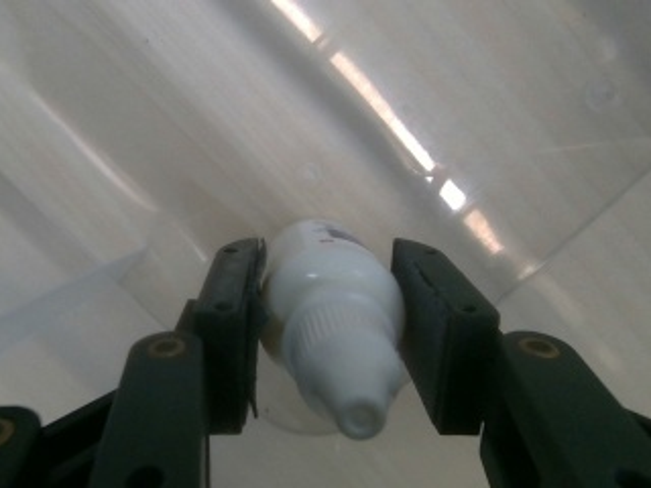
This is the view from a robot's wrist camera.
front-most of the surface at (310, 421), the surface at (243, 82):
The surface at (243, 82)
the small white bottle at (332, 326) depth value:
69 mm
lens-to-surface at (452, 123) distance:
140 mm
